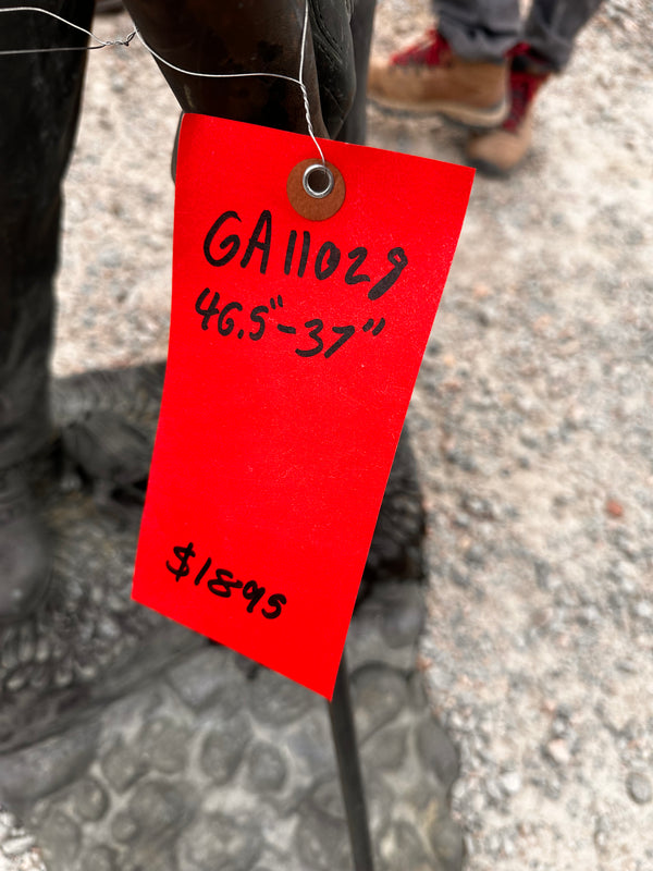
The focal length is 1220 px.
[request] Is distance camera to the red paper card smaller than 5 inches?
[reply] nope
[request] Can you see whether point (31, 108) or point (255, 201) is farther from the camera?
[reply] point (31, 108)
[request] Report the depth value at point (25, 136). Measure in inches.
[reply] 15.0
[request] how far away is point (31, 126) from the camera in this shot
Measure in inches.
[reply] 15.0
